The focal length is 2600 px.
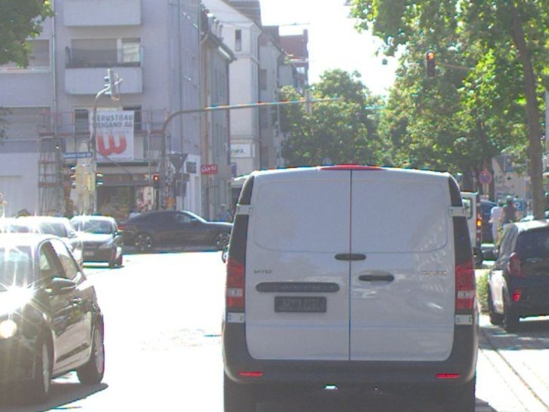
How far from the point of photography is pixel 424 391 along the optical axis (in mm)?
19102

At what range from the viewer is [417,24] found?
43.2 meters

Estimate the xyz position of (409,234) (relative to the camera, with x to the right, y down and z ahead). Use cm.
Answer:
(94, 20, 1816)

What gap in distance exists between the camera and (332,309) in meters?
18.3

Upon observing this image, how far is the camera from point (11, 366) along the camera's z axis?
852 inches

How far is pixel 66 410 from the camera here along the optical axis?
2077 cm

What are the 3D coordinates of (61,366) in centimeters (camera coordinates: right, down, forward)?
(-180, 134, 2200)

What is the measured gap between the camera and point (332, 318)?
18.2 meters

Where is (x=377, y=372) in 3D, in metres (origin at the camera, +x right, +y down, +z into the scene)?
(0.71, 1.14, 18.02)

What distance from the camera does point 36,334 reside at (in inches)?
867

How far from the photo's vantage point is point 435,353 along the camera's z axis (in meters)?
18.1

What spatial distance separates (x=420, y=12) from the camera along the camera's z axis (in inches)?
1582
